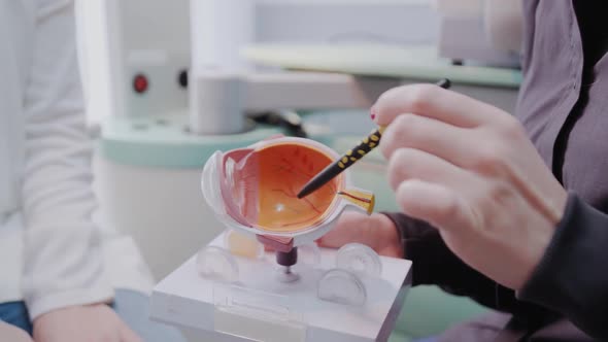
[request] The eye anatomy model, the clear plastic eye shell @ [359, 260]: bigger?
[reply] The eye anatomy model.
[request] Please estimate how far the clear plastic eye shell @ [359, 260] lies from the eye anatomy model @ [275, 191].
[reply] 2.7 in.
